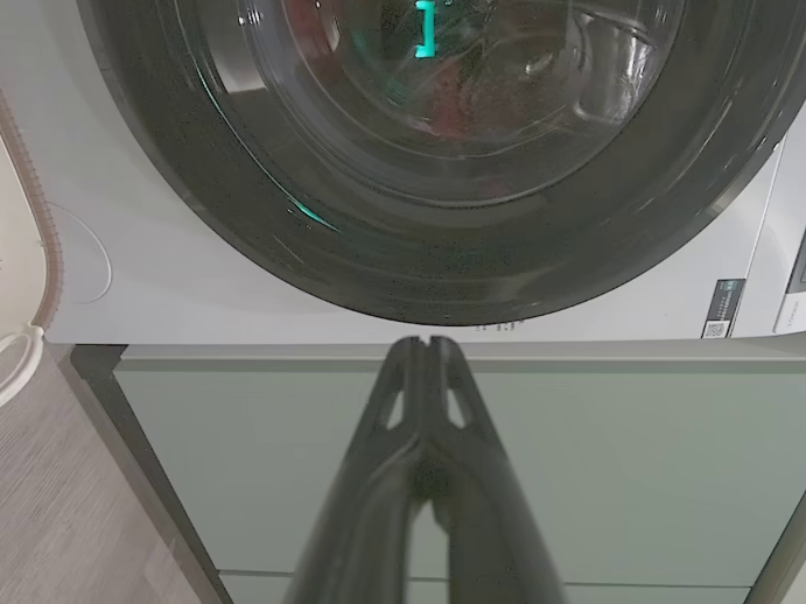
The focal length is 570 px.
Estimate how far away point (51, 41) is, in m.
0.42
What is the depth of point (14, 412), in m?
0.60
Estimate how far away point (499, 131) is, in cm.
44.9
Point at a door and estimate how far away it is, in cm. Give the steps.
Position in the image: (186, 139)
Edges: (116, 104), (803, 104)
Size in the image = 803 - 116 = 687 px
Physical size: about 47.8 cm
Distance from the camera = focal length * physical size / size in the image = 570 * 47.8 / 687 = 39.7 cm
